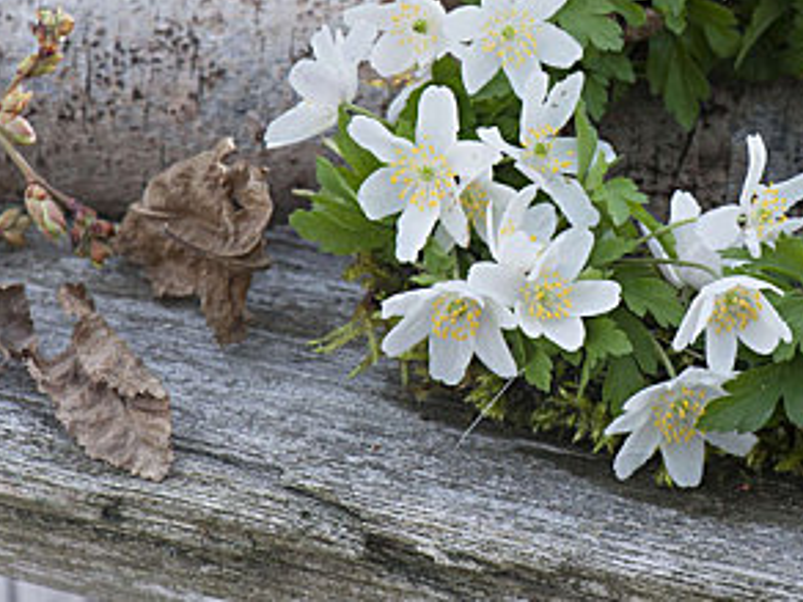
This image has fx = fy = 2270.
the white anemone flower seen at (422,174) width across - 3.7 cm.
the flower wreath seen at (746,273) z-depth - 48.6 cm.
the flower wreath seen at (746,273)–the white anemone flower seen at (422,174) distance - 7.2 cm.
